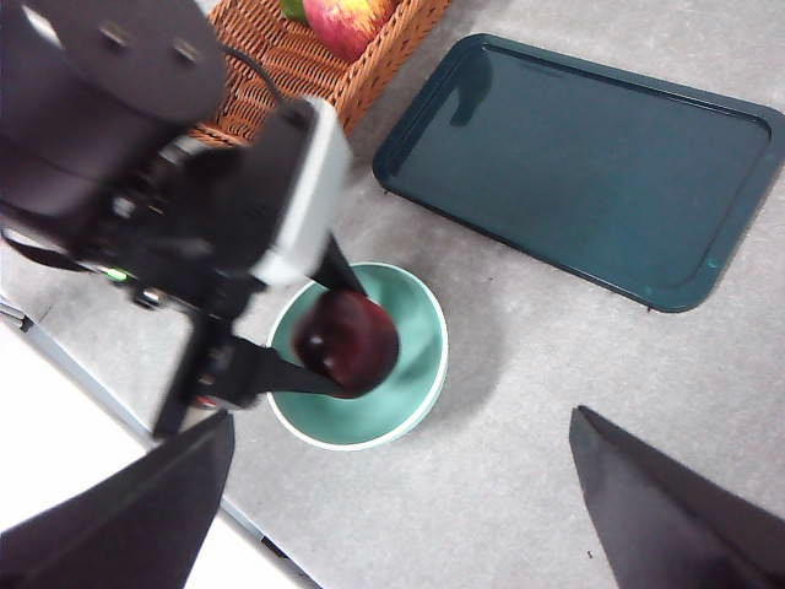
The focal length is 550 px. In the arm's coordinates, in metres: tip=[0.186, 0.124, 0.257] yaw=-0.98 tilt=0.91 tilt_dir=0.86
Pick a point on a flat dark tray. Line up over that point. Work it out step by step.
Flat dark tray: at (577, 161)
Spot straight below the gripper: (533, 528)
Gap right in the image ≈ 0.059 m
Gap up in the image ≈ 0.244 m
Image right, in the arm's axes = (cos(yaw), sin(yaw)) = (cos(-0.98), sin(-0.98)) = (0.557, -0.830)
Image up, in the arm's axes = (-sin(yaw), cos(yaw)) = (0.830, 0.557)
Move = gap right * image right + gap up * image up = 0.059 * (0.557, -0.830) + 0.244 * (0.830, 0.557) = (0.235, 0.087) m
New position = tip + move = (0.186, 0.124) + (0.235, 0.087) = (0.421, 0.211) m
Distance to move = sqrt(0.235^2 + 0.087^2) = 0.251 m
Already lined up (within 0.02 m)? 0.251 >= 0.02, so no
